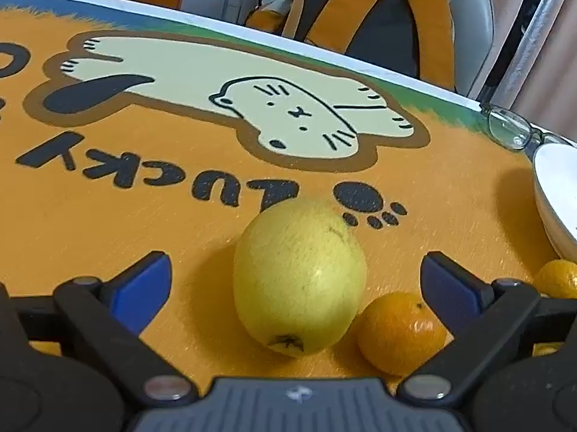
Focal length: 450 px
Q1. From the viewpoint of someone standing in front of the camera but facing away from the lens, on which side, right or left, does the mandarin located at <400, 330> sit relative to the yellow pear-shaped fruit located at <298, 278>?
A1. right

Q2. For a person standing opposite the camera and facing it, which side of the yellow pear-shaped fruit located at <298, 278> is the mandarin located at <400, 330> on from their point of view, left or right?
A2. left

